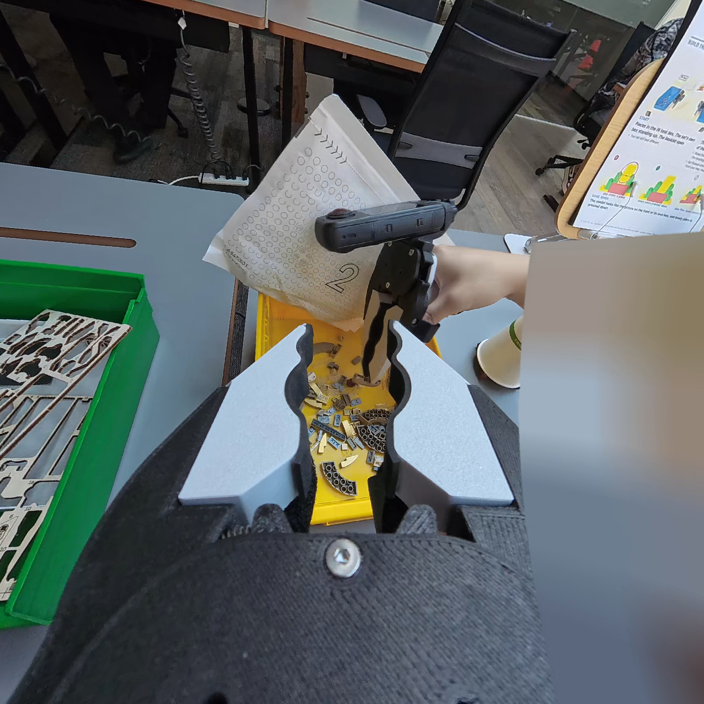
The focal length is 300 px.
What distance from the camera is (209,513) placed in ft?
0.199

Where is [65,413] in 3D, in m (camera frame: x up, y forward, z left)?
(-0.064, 0.310, 0.301)

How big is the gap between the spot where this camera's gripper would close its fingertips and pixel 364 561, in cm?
11.4

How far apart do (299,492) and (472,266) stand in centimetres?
27.4

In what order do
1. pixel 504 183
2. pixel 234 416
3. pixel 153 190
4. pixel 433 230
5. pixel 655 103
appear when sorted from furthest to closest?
pixel 504 183 > pixel 153 190 > pixel 655 103 > pixel 433 230 > pixel 234 416

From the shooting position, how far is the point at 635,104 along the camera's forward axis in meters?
0.419

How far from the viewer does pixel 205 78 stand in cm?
241.0

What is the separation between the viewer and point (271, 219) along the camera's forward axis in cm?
27.1

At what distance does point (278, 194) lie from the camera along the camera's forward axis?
0.838 ft

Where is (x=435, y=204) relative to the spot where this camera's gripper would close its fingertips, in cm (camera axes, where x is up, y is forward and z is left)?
(11.4, 10.4, -7.3)

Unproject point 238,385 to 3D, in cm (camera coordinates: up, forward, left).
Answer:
(-1.1, 9.4, 3.6)

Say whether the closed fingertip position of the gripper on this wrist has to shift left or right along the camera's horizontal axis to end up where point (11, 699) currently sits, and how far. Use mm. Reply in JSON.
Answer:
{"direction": "left", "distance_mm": 46}

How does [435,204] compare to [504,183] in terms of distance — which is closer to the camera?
[435,204]

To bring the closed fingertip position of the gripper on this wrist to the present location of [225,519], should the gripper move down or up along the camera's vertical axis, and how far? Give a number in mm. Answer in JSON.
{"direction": "down", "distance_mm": 48}

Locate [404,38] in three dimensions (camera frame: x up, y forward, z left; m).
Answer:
(1.475, 1.390, -0.248)

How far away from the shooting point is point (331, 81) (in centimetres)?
275.0

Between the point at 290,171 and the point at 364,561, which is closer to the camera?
the point at 364,561

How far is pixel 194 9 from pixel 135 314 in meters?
1.450

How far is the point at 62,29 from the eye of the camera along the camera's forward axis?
4.488 ft

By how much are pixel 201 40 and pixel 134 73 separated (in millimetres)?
886

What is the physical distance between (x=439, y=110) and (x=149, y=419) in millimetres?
1335

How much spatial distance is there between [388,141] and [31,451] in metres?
1.601

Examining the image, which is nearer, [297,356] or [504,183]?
[297,356]

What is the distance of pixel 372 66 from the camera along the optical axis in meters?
1.339

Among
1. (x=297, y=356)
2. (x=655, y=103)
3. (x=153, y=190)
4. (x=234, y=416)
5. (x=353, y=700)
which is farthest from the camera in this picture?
(x=153, y=190)

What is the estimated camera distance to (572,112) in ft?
13.282

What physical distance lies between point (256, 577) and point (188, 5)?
1.711 m
